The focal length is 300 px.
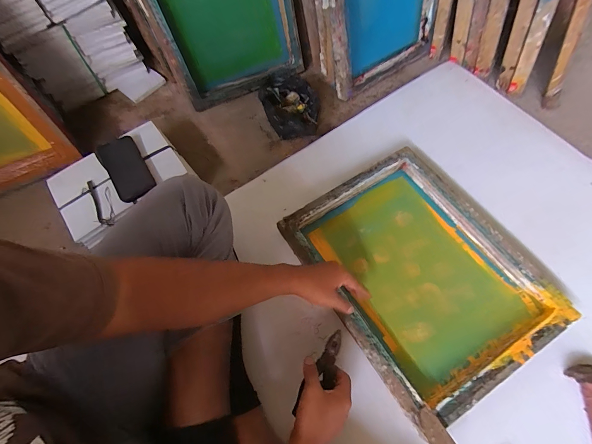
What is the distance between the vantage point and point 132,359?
0.436 meters

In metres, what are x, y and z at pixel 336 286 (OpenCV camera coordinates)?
(0.068, 0.107, 0.501)

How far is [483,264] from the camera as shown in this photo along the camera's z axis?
2.018 ft

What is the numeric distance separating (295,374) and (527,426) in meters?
0.401

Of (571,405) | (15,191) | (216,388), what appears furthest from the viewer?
(15,191)

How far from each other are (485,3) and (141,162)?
2.889ft

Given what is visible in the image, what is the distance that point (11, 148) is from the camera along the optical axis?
2.297 ft

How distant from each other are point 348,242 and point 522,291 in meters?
0.348

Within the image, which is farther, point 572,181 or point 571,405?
point 572,181

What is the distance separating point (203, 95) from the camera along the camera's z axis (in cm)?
84.9

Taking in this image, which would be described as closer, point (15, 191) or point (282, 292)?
point (282, 292)

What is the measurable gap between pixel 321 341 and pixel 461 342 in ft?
0.859

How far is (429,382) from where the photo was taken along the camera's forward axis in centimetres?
53.9

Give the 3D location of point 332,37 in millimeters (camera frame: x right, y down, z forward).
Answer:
(90, -453, 737)

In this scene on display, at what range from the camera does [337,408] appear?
1.463 feet

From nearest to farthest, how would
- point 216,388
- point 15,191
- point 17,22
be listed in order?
point 216,388 < point 17,22 < point 15,191

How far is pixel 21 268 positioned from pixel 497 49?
3.346 ft

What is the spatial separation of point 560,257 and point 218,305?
0.702 metres

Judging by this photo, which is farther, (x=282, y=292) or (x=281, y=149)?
(x=281, y=149)

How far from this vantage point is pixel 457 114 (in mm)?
779

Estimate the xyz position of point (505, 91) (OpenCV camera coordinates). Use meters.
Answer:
(0.580, -0.360, 0.828)

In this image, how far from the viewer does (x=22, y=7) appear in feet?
2.054

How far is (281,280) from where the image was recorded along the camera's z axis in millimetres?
467
